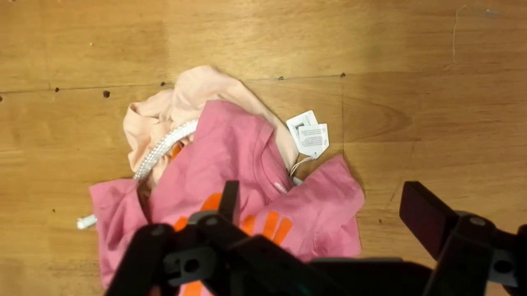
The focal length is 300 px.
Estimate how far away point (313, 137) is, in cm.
34.4
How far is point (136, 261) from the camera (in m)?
0.09
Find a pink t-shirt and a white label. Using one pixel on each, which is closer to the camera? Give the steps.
Pink t-shirt: pixel (302, 215), depth ≈ 28.3 cm
White label: pixel (313, 138), depth ≈ 34.4 cm
Compare the depths: 28.3 < 34.4
Closer to the camera: pink t-shirt
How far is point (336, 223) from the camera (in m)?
0.32
